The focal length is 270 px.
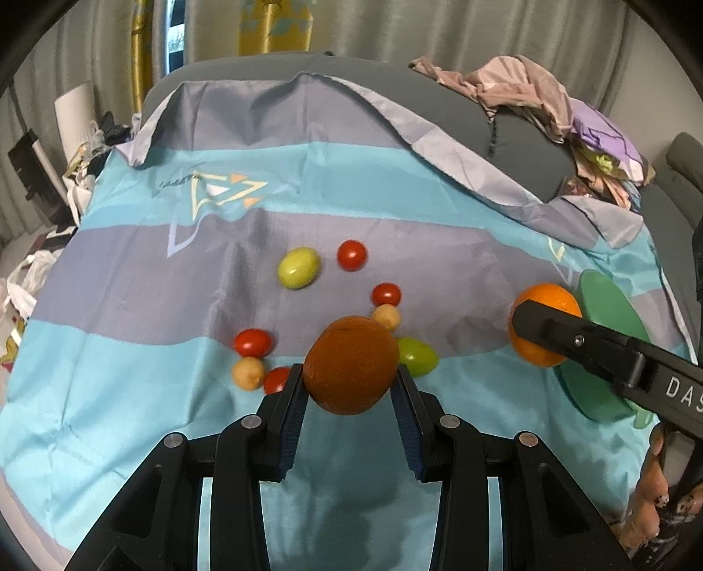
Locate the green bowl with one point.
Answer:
[608,308]

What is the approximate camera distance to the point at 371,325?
0.344 ft

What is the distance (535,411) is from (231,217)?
15.02 inches

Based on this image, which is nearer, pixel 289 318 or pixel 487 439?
pixel 487 439

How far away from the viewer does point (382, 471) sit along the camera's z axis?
0.538 ft

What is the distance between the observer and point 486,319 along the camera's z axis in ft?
0.829

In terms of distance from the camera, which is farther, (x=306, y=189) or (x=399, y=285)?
(x=306, y=189)

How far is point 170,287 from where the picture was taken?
0.762 ft

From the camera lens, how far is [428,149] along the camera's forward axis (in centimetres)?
42.2

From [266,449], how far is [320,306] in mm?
188

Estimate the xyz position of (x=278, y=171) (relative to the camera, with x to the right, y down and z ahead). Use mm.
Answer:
(-113, -205, 385)

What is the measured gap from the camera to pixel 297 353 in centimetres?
22.1

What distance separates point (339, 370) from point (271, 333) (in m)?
0.149

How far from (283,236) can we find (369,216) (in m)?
0.099

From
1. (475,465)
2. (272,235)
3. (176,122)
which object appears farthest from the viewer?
(176,122)

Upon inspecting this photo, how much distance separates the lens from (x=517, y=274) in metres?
0.294

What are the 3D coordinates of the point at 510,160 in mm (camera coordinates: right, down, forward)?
(352, -309, 460)

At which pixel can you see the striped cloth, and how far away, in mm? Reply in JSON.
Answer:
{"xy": [132, 308], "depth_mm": 210}

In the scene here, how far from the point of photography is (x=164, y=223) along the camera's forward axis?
11.08 inches
